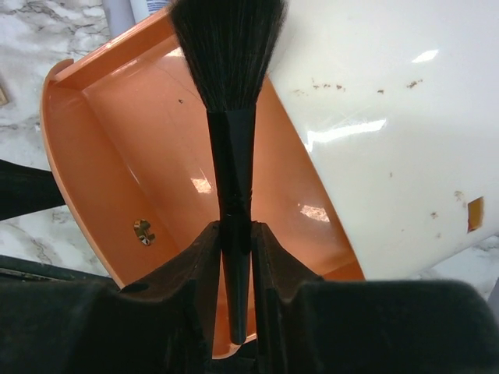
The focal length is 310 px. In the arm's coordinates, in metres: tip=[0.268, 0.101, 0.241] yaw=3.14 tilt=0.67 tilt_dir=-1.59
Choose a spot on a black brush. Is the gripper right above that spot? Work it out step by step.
Black brush: at (228, 37)
Going straight down, the gripper lands at: (239, 229)
Gap right in the image ≈ 0.000 m
Gap up in the image ≈ 0.074 m
Image right, in the arm's axes = (cos(yaw), sin(yaw)) = (cos(3.14), sin(3.14)) = (-1.000, 0.002)
Image up, in the arm's axes = (-sin(yaw), cos(yaw)) = (-0.002, -1.000)
Move = gap right * image right + gap up * image up = 0.000 * (-1.000, 0.002) + 0.074 * (-0.002, -1.000) = (0.000, -0.074) m
Goal = tip + move = (0.268, 0.101) + (0.000, -0.074) = (0.268, 0.027) m
Distance to move = sqrt(0.000^2 + (-0.074)^2) = 0.074 m
Lined up (within 0.02 m)? 0.074 >= 0.02, so no
